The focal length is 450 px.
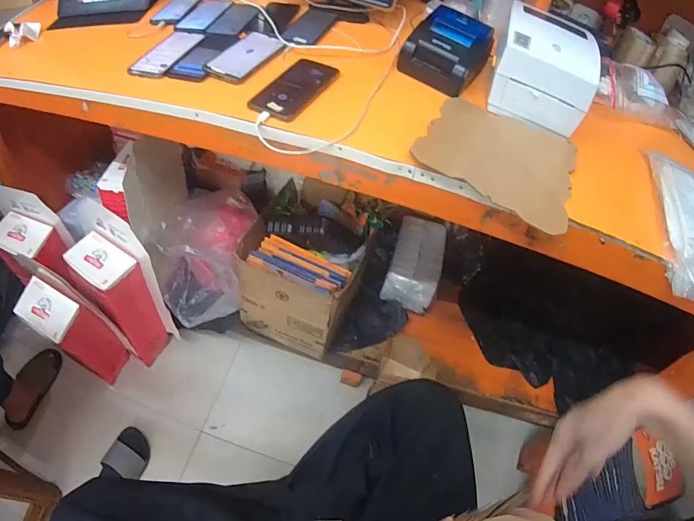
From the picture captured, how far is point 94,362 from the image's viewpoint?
44.45 inches

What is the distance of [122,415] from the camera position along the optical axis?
1147 millimetres

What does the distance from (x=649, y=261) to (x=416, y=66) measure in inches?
20.12

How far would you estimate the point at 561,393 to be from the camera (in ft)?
3.994

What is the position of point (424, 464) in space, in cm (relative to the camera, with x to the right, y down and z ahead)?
(9.0, 22.2, 44.9)

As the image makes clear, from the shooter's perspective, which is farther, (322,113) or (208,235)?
(208,235)

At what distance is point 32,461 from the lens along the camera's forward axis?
98.7 cm

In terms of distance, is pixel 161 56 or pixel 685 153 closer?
pixel 161 56

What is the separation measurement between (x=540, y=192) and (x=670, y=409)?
1.344 ft

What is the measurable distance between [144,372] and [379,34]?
112.7 cm

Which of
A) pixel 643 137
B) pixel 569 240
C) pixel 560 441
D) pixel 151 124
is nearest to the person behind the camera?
pixel 560 441

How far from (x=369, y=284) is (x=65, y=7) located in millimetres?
1171

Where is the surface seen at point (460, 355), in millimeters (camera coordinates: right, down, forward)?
(332, 273, 1243)

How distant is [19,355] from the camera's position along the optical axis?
1209 millimetres

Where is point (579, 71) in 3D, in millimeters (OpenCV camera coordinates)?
(385, -304, 605)

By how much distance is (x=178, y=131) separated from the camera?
681mm

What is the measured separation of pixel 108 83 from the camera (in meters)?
0.664

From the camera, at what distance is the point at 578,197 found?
2.039 ft

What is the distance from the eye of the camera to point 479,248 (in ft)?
4.509

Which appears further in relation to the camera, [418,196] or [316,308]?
[316,308]

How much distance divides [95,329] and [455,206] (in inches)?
42.05

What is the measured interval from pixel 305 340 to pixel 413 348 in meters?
0.273

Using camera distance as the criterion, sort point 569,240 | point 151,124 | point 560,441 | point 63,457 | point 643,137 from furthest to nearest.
1. point 63,457
2. point 643,137
3. point 151,124
4. point 569,240
5. point 560,441
